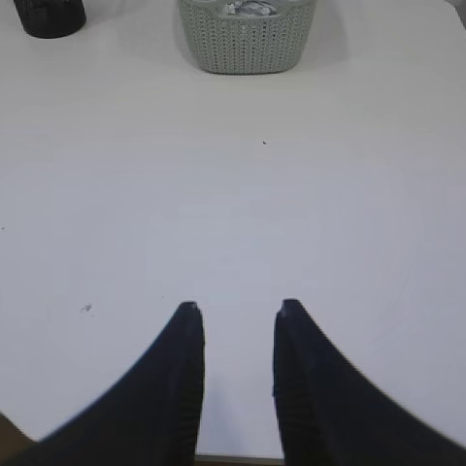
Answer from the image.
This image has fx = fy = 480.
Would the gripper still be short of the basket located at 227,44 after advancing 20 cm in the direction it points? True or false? True.
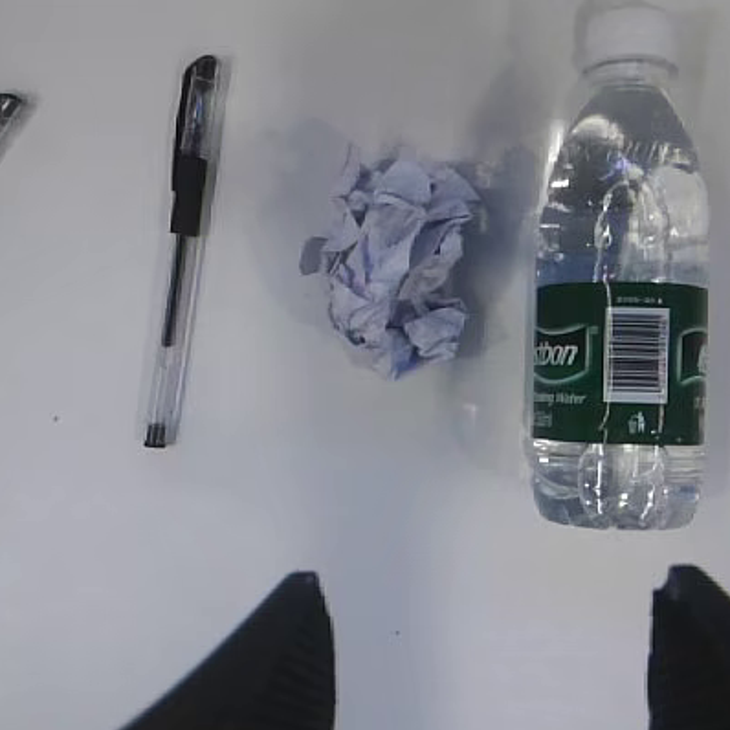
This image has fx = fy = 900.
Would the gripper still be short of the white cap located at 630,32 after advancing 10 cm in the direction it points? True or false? True.
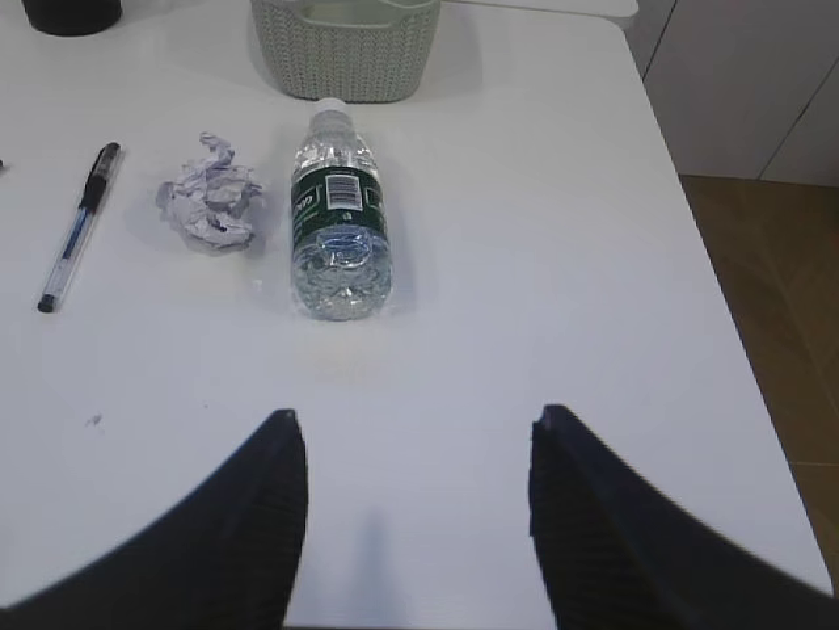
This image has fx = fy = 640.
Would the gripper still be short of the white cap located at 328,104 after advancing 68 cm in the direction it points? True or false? False.
